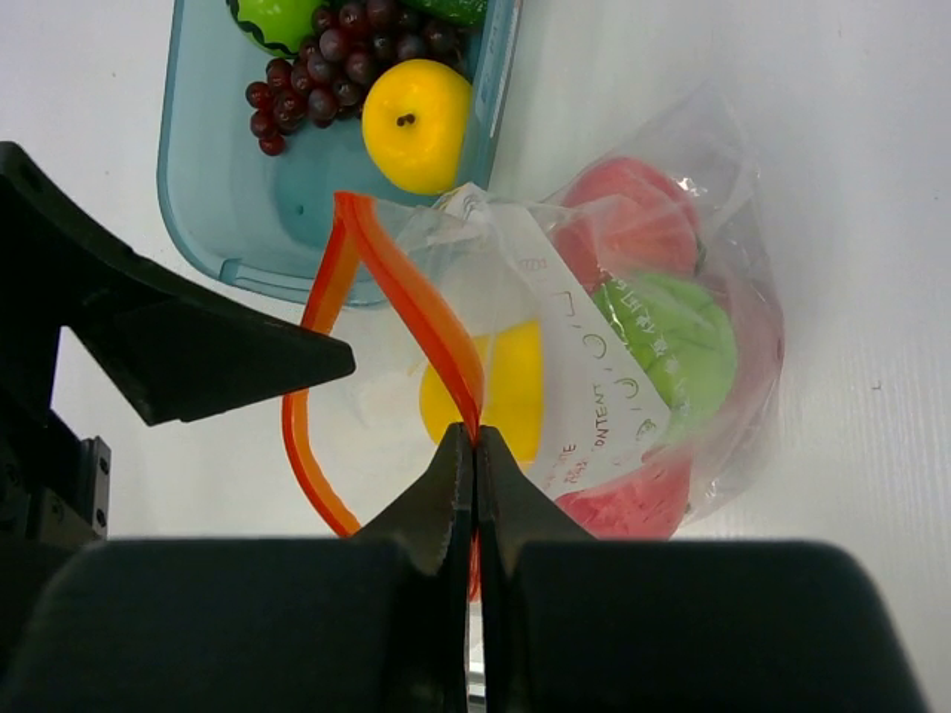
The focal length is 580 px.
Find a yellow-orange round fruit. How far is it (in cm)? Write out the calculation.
Location: (418, 125)
Edge pixels: (401, 189), (425, 60)
Apparent span = sqrt((425 - 401)^2 + (189 - 60)^2) = 131 px
Physical span ≈ 7.7 cm
Distance from the camera = focal length * physical span / apparent span = 580 * 7.7 / 131 = 34.1 cm
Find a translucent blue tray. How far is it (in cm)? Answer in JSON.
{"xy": [225, 195], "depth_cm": 44.3}
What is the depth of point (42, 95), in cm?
59.3
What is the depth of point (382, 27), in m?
0.367
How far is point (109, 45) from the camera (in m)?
0.553
